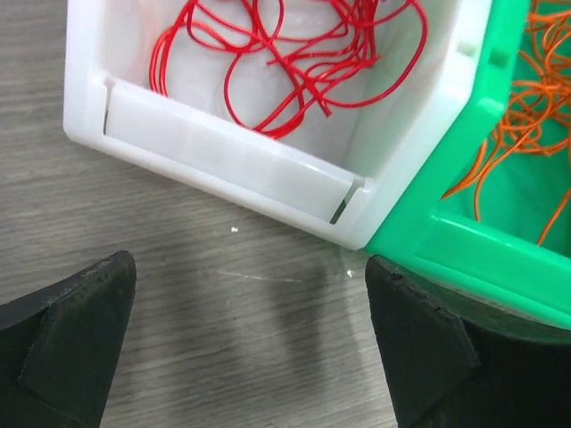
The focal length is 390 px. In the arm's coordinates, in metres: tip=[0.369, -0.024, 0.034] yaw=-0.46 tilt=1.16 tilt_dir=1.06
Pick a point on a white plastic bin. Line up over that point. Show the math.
White plastic bin: pixel (324, 180)
Spot straight below the gripper: (245, 269)
Gap right in the image ≈ 0.021 m
Gap up in the image ≈ 0.024 m
Image right, in the arm's axes = (cos(yaw), sin(yaw)) = (cos(-0.46), sin(-0.46)) = (0.896, -0.444)
Image up, in the arm's axes = (-sin(yaw), cos(yaw)) = (0.444, 0.896)
Move = gap right × image right + gap up × image up = 0.021 × (0.896, -0.444) + 0.024 × (0.444, 0.896) = (0.029, 0.012) m
Target = tip + move = (0.369, -0.024) + (0.029, 0.012) = (0.398, -0.012) m
Length of the move = √(0.029² + 0.012²) = 0.031 m
Lined up before moving (within 0.02 m)? 0.031 ≥ 0.02, so no
